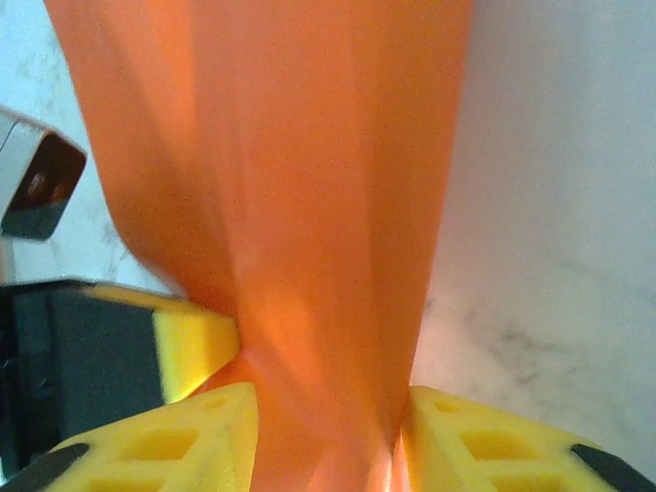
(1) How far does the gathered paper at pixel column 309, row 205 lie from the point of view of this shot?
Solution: ~0.127 m.
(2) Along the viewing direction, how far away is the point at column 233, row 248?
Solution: ~0.159 m.
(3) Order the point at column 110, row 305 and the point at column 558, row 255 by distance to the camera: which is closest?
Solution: The point at column 558, row 255.
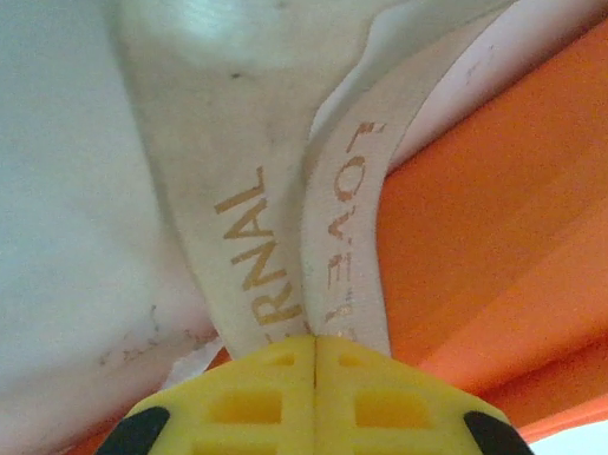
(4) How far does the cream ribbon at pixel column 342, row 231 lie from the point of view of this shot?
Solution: ~0.088 m.
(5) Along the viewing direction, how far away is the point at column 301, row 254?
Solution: ~0.085 m.
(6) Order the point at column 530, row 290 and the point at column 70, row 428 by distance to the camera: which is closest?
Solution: The point at column 530, row 290.
